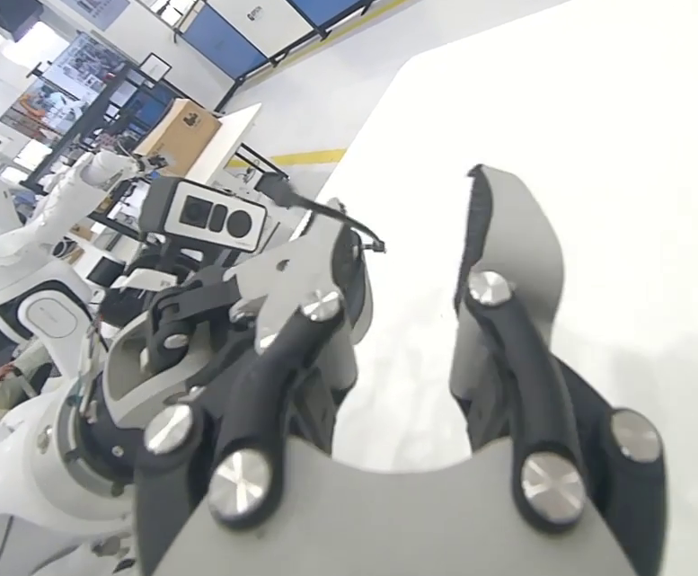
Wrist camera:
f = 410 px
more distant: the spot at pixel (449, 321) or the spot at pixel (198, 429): The spot at pixel (449, 321)
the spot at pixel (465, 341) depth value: 8.7 centimeters
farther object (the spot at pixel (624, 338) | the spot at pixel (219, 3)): The spot at pixel (219, 3)
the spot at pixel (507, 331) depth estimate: 7.7 centimeters
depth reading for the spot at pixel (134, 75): 428.8 centimeters
